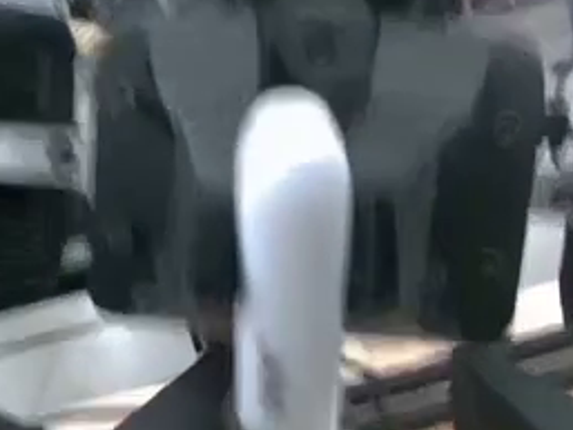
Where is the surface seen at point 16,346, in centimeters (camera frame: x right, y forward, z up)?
(-112.5, 298.0, -55.0)

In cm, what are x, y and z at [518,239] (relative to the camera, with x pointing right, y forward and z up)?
(4.1, 13.0, -0.5)

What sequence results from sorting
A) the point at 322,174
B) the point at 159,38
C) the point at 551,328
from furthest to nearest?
1. the point at 551,328
2. the point at 159,38
3. the point at 322,174

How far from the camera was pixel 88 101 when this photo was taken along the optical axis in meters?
0.13

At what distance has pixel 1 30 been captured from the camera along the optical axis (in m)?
0.15

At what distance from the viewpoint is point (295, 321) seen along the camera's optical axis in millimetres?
78

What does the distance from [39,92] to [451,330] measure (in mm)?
99

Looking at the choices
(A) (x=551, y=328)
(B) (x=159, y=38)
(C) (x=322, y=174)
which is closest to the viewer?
(C) (x=322, y=174)

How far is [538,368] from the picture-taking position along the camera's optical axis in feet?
2.01

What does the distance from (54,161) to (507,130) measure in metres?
0.09

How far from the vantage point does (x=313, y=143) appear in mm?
73

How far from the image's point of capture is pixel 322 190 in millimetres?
73

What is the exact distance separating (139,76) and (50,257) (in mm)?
52

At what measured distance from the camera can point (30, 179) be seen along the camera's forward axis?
0.500ft

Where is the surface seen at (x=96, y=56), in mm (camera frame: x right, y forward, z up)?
(-34, 131, 28)

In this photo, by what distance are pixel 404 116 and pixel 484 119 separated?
0.071 ft

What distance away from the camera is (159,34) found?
0.419 feet

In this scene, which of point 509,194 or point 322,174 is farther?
point 509,194

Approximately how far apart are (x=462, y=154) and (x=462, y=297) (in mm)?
25

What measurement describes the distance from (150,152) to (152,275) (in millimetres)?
23

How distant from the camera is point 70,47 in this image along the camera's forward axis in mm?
157

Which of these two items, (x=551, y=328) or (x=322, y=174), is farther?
(x=551, y=328)

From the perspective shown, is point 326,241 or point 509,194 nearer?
point 326,241
